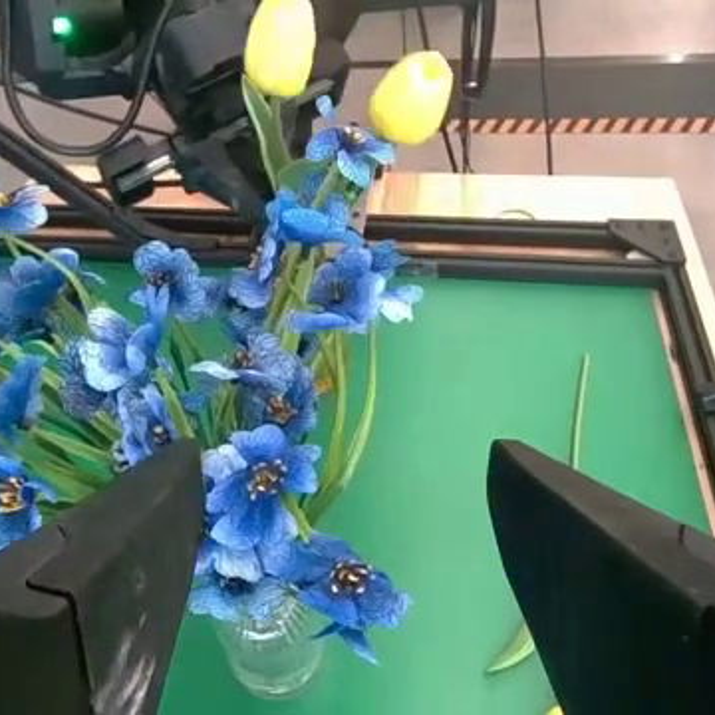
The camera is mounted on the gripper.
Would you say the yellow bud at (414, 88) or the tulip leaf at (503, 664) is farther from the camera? tulip leaf
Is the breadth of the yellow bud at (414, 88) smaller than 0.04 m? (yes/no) yes
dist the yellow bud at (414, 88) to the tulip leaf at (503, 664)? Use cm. 35.4
